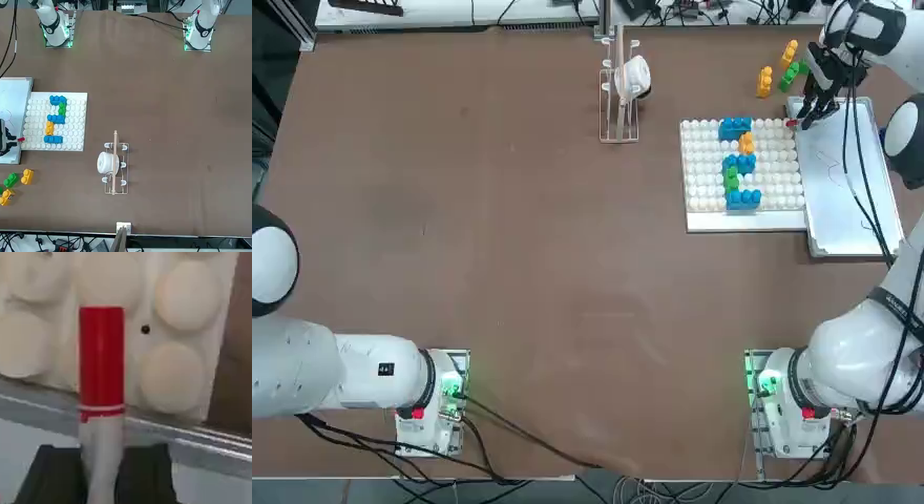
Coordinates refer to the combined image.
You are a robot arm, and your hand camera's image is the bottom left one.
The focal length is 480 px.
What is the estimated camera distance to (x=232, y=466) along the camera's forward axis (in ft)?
0.616

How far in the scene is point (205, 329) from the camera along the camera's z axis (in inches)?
7.32

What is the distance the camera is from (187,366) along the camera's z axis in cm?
17.9

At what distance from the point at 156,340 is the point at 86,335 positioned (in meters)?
0.066

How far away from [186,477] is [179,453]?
1.0 centimetres

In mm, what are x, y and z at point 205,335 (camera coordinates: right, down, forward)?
(31, -17, 187)

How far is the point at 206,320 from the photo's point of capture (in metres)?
0.180

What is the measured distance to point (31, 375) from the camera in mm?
193

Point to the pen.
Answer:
(99,365)

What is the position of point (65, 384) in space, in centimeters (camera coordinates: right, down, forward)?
(-2.4, 0.2, 19.4)

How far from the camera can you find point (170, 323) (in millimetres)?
180

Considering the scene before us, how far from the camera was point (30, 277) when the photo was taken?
18.7cm

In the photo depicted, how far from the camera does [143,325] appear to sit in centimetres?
19.1
